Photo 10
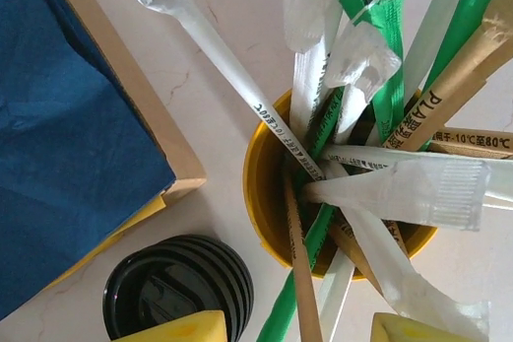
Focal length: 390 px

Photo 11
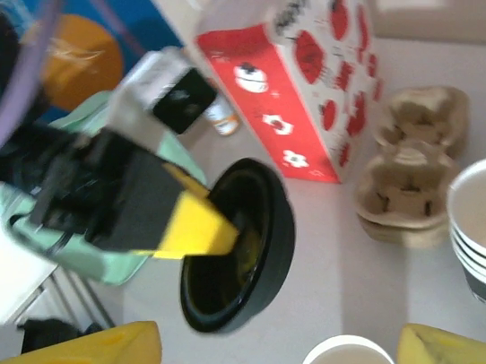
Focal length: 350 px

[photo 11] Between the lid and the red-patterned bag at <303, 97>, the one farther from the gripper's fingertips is the red-patterned bag.
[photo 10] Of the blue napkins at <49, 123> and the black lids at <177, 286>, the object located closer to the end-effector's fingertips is the black lids.
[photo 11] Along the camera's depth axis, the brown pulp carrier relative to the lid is farther.
